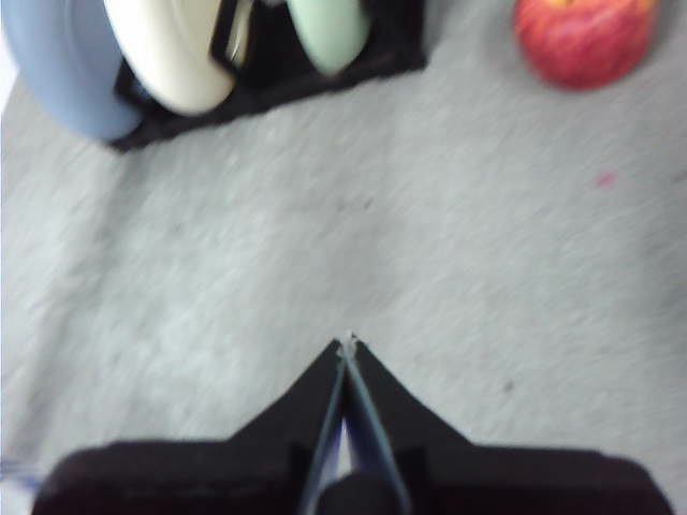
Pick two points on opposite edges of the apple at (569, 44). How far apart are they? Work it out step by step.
Real size ~ 7.0 cm
Endpoints: (521, 44), (648, 44)
Size in pixels = 648 - 521 = 127 px
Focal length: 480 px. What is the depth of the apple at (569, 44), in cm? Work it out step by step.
Distance = focal length * real size / size in pixels = 480 * 7.0 / 127 = 26.5 cm
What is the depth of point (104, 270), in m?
0.530
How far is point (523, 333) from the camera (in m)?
0.282
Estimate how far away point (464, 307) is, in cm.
30.5
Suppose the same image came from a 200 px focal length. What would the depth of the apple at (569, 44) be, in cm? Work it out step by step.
Distance = focal length * real size / size in pixels = 200 * 7.0 / 127 = 11.0 cm
